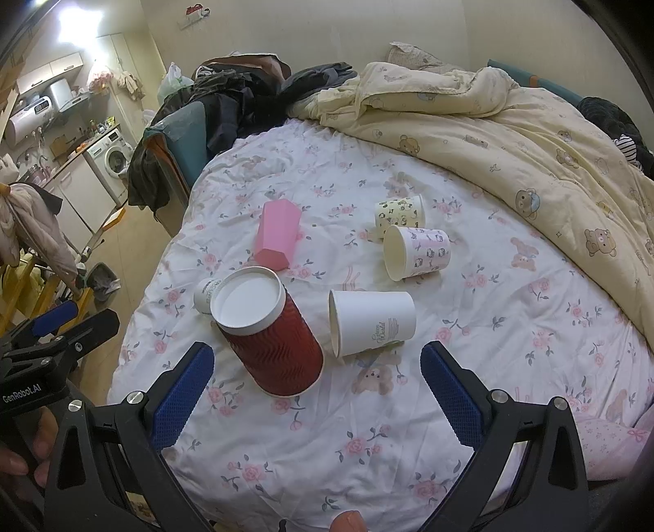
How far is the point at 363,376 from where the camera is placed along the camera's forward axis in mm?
242

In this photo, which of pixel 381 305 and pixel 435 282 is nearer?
pixel 381 305

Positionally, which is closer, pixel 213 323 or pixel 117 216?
pixel 213 323

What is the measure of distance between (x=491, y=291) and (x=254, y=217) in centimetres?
40.8

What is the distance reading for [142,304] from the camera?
13.02 inches

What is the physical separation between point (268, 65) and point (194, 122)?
0.718 m

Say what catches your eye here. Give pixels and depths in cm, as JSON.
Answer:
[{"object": "red ribbed paper cup", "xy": [278, 344], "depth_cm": 18.6}, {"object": "pink-patterned cup", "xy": [417, 252], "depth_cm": 27.0}, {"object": "plain white cup", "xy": [372, 323], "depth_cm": 22.4}, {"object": "cream-patterned cup", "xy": [401, 213], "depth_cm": 32.4}, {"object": "pink faceted cup", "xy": [278, 235], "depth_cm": 34.5}, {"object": "cream bear-print duvet", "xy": [511, 131], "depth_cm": 40.3}]

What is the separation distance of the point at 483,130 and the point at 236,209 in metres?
0.580

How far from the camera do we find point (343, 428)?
20.8 centimetres

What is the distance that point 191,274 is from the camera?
1.211 ft

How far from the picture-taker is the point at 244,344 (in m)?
0.177

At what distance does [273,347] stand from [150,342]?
236 mm

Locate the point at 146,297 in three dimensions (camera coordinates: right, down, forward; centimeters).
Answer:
(-27.1, 3.9, 33.4)

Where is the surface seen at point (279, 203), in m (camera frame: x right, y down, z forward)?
(-0.058, -0.106, 0.374)

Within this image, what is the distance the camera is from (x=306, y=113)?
769 millimetres

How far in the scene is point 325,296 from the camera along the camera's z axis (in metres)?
0.322

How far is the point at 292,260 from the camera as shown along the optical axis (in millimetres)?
369

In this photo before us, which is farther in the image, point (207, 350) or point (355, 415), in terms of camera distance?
point (355, 415)
